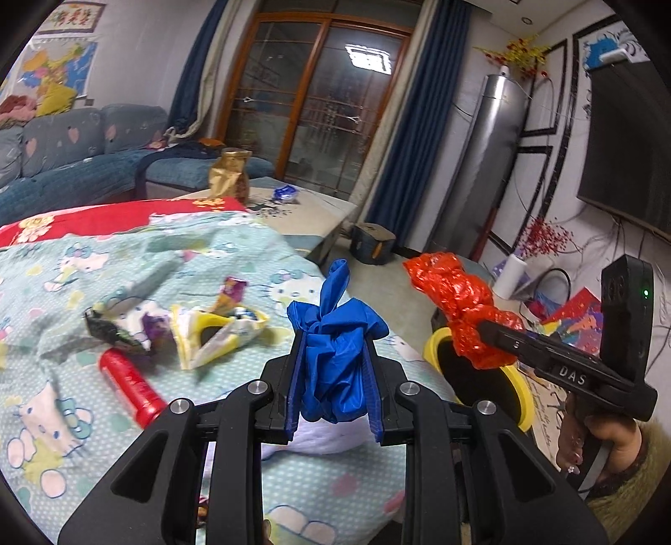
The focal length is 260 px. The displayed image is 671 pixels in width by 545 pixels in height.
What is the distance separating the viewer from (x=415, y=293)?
176.9 cm

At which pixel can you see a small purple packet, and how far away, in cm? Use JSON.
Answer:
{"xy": [234, 289], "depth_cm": 27.3}

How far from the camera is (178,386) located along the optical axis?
186 millimetres

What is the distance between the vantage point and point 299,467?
15.9 cm

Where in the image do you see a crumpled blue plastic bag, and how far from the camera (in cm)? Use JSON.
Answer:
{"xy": [334, 336], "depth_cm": 11.4}

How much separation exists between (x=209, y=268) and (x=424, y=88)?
2.088 metres

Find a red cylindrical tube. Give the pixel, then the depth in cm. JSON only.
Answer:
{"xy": [130, 384], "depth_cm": 14.5}

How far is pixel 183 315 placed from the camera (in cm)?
21.8

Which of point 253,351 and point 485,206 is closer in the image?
point 253,351

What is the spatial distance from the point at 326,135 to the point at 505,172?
1638 millimetres

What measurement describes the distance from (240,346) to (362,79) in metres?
2.565

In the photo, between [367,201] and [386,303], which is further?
[367,201]

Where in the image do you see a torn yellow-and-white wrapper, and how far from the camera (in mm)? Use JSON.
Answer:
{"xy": [218, 336], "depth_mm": 225}

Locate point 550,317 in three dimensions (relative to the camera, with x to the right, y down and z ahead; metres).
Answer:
(0.864, 0.168, 0.749)

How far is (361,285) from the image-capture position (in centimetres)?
164.2

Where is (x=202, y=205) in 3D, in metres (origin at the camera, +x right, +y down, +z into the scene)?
(-0.321, -0.172, 0.556)

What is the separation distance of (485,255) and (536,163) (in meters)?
0.826

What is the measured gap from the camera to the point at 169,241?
1.116 feet

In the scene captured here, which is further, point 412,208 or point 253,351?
point 412,208

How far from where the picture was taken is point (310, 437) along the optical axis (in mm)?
161

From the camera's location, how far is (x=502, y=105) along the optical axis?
4.033ft
